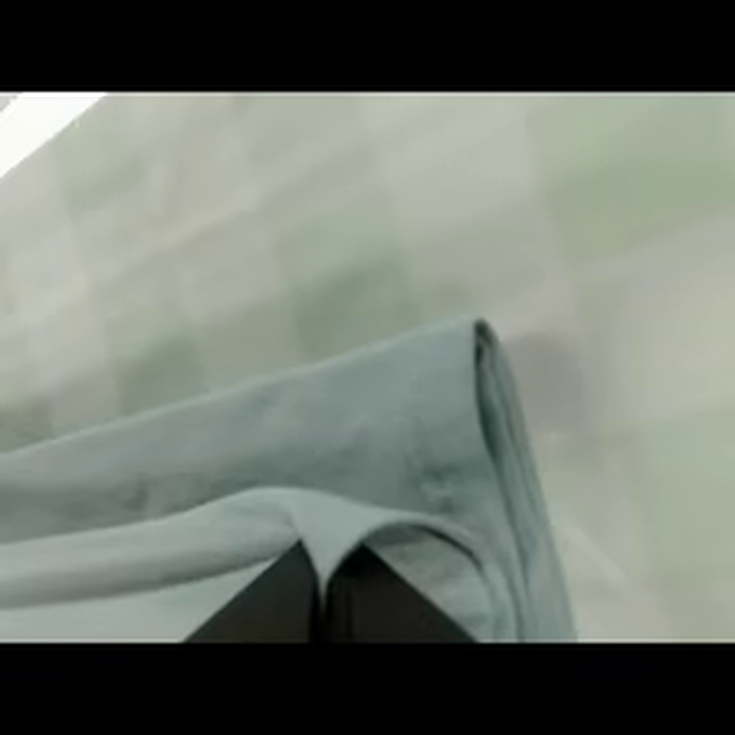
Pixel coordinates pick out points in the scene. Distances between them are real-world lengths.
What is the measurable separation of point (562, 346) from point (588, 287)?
1.5 centimetres

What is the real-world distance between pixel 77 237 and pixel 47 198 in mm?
20

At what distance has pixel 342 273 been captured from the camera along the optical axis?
0.212 m

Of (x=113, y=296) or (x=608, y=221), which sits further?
(x=113, y=296)

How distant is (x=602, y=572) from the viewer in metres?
0.183

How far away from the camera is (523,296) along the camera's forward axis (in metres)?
0.187

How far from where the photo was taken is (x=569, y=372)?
0.599 ft

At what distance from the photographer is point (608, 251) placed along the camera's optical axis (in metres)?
0.175

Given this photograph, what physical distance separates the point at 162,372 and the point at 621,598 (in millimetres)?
156

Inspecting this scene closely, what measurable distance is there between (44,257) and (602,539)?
212mm

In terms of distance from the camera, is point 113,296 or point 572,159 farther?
point 113,296

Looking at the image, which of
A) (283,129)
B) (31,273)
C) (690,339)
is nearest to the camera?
(690,339)

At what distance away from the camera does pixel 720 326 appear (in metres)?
0.165

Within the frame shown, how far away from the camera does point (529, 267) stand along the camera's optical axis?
185mm

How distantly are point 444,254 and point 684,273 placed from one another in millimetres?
57

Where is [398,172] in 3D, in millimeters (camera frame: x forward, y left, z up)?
(200, -21, 63)

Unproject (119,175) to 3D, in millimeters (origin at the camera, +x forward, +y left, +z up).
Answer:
(251, 66, 78)

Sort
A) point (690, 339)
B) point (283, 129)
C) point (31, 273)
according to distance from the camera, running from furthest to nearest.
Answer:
1. point (31, 273)
2. point (283, 129)
3. point (690, 339)

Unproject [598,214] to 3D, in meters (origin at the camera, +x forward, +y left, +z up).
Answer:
(0.175, -0.065, 0.045)

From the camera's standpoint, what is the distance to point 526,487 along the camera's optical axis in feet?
0.619

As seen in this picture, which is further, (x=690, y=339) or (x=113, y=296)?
(x=113, y=296)

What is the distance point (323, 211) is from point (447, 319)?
0.049 m

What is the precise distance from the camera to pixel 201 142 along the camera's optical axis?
23.2 cm
